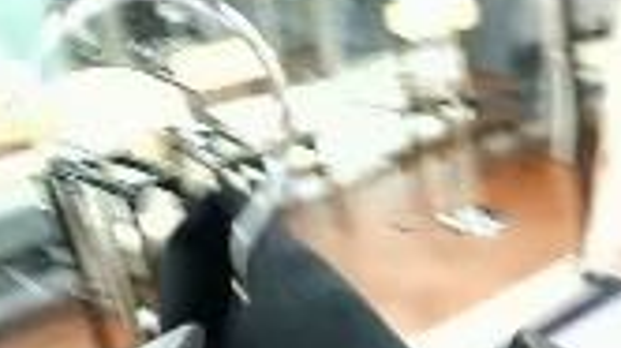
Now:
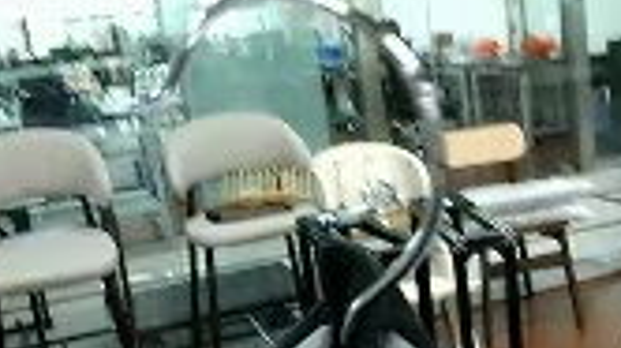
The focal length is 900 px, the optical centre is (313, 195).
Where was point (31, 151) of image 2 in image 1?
out of view
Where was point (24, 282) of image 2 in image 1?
out of view
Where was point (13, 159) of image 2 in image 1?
out of view
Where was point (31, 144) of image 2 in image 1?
out of view
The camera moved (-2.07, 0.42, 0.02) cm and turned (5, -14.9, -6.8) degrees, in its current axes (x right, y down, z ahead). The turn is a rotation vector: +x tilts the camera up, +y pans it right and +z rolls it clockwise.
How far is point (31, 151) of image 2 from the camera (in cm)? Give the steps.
Same point in image 1: out of view, so can't triangulate
Depth by eye ≈ 217.2 cm
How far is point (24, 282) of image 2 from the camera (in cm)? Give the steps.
Same point in image 1: out of view, so can't triangulate
Depth by eye ≈ 198.7 cm
